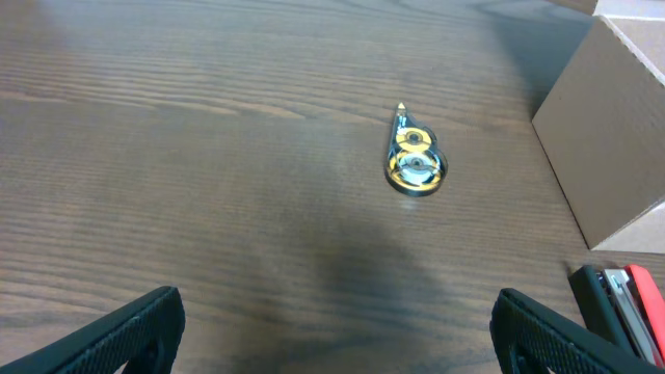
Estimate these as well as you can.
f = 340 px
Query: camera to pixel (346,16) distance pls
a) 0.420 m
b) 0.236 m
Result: a
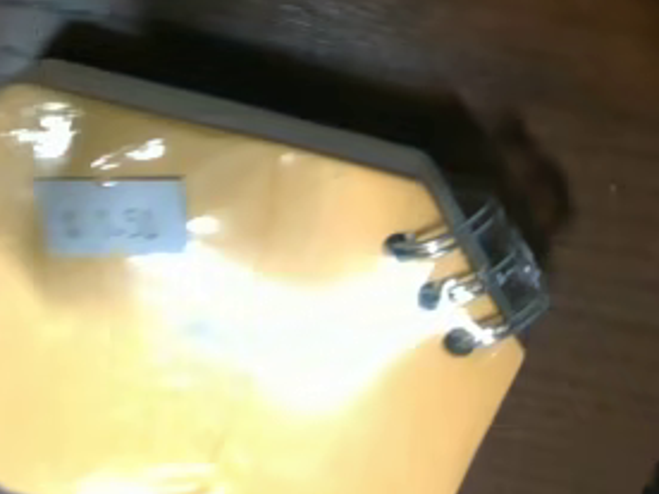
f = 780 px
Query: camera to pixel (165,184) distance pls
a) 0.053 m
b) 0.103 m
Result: b
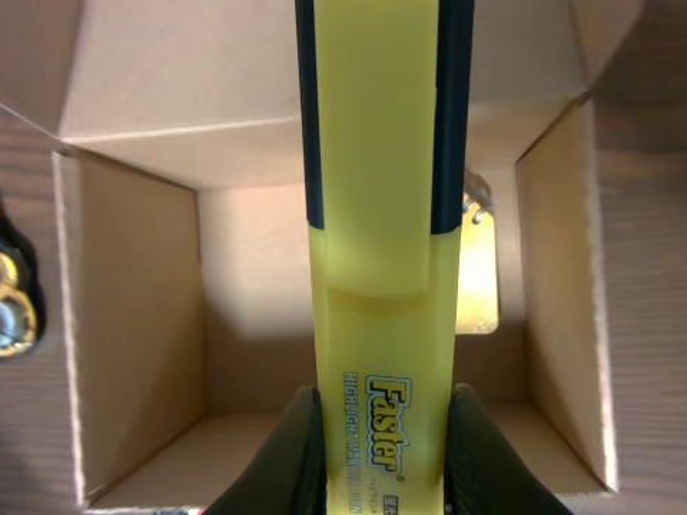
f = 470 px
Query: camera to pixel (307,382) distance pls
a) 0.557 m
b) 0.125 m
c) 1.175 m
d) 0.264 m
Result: d
